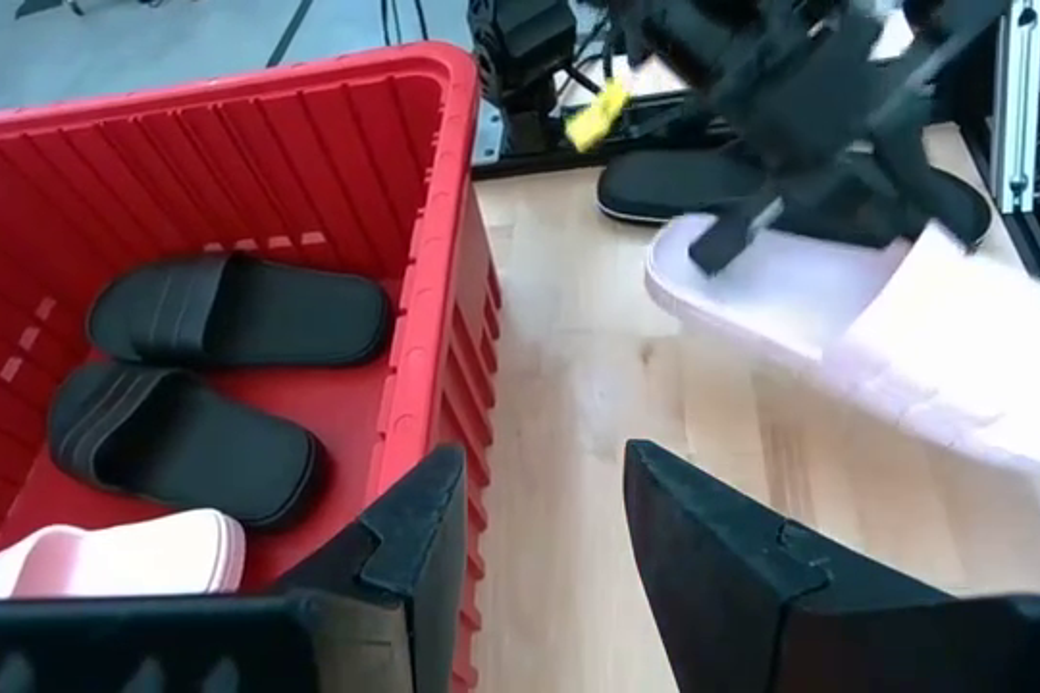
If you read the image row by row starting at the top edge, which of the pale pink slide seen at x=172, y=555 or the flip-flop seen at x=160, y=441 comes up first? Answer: the flip-flop
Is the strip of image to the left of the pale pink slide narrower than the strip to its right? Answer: yes
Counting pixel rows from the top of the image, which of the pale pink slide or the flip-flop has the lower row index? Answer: the flip-flop
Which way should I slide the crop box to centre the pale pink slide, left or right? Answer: left
